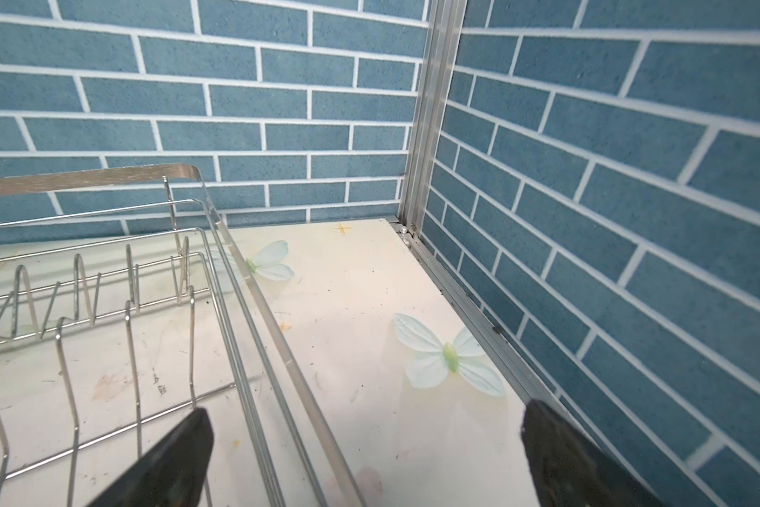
Measured sideways from the fingers, the position of the dish rack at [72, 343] is twenty-four centimetres left.
Ignoring sideways offset, the dish rack is ahead of the fingertips along the gripper's pointing direction by fourteen centimetres.
